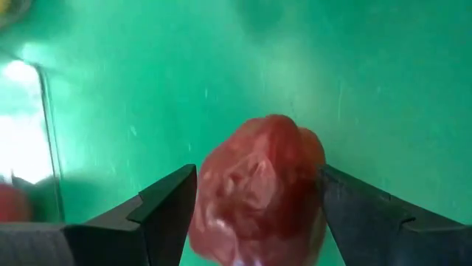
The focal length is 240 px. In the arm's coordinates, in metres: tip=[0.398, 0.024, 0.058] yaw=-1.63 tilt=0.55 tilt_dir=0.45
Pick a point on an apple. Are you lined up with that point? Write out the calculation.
Apple: pixel (257, 199)
Spot straight below the gripper: (259, 176)
Error right in the picture ≈ 0.001 m
Error up in the picture ≈ -0.010 m
Picture right, in the arm's axes = (cos(yaw), sin(yaw)) = (cos(-1.63), sin(-1.63)) = (-0.059, -0.998)
Picture up, in the arm's axes = (-sin(yaw), cos(yaw)) = (0.998, -0.059)
Move = error right × picture right + error up × picture up = 0.001 × (-0.059, -0.998) + (-0.010) × (0.998, -0.059) = (-0.010, 0.000) m
Target = tip + move = (0.398, 0.024) + (-0.010, 0.000) = (0.388, 0.024) m
Distance to move = √((-0.010)² + 0.000²) = 0.010 m
Lined up (within 0.02 m)? 0.010 < 0.02, so yes
